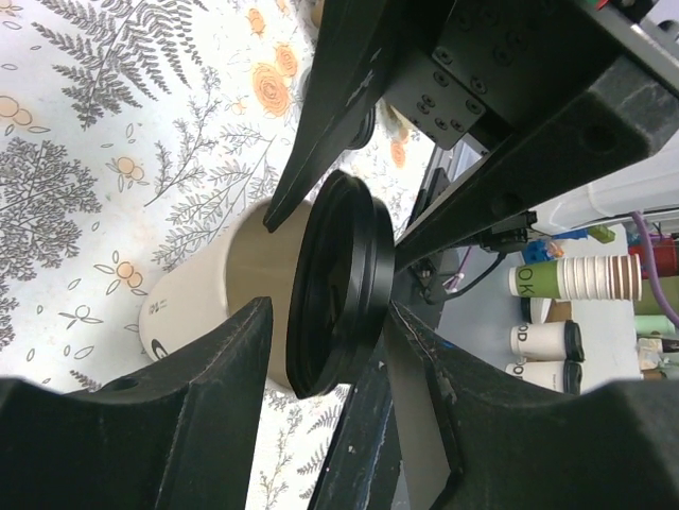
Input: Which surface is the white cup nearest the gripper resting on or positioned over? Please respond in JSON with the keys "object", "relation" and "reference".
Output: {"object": "white cup", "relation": "on", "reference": "white surface with a botanical pattern"}
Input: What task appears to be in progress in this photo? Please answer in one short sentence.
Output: A robot appears to be handling a black lid at the mouth of a white paper cup.
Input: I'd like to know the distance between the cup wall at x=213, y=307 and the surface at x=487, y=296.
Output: 26.7 inches
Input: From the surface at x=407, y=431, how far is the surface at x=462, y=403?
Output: 1.8 inches
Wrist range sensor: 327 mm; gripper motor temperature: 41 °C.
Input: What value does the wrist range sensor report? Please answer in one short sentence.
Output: The wrist range sensor reports 327 mm.
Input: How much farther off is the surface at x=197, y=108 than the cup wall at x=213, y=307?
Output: 4.7 inches
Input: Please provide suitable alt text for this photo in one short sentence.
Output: Black robotic grippers hold a round black lid beside a white cup above a plant-patterned surface.
